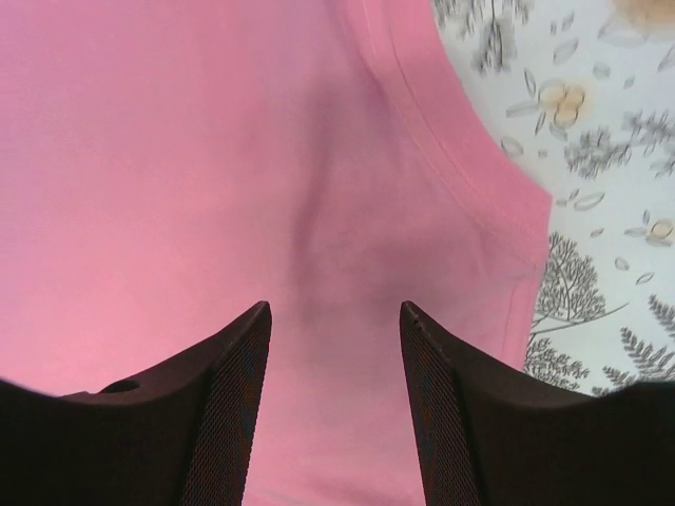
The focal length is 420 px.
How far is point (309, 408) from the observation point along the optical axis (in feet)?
0.698

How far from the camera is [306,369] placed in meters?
0.205

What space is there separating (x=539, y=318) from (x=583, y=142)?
0.250ft

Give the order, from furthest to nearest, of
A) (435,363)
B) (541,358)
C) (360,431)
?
(360,431) > (541,358) > (435,363)

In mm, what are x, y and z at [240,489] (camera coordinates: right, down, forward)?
(-25, 59, 104)

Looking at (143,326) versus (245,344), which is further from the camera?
(143,326)

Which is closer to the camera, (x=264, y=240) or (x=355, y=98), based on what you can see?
(x=355, y=98)

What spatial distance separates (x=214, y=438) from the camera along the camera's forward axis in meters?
0.083

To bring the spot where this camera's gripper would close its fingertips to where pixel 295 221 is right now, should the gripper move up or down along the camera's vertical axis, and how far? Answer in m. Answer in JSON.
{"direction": "up", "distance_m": 0.034}

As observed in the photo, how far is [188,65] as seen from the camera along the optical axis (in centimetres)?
15.8

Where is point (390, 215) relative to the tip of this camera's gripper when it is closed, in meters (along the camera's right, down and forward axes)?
(0.023, -0.037, 0.024)

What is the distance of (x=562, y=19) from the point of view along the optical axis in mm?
142

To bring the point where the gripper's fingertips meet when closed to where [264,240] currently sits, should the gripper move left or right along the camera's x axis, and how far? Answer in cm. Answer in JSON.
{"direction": "left", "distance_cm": 3.1}

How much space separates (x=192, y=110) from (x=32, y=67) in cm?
6.7

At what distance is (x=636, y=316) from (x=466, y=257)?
0.080m

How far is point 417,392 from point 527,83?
0.117 m

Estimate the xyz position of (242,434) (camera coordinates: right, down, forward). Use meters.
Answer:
(-0.024, 0.045, 0.104)

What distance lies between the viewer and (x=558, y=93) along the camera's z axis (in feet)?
0.493

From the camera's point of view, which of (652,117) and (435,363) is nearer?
(435,363)

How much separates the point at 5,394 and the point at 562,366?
208mm

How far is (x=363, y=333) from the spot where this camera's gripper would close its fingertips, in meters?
0.049

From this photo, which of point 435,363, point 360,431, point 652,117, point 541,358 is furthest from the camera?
point 360,431

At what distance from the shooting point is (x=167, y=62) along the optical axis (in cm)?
15.9

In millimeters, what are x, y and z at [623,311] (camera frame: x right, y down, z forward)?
(124, 23, 178)

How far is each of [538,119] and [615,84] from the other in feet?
0.091

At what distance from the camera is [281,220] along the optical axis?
0.580ft

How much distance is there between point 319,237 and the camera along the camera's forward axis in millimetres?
179
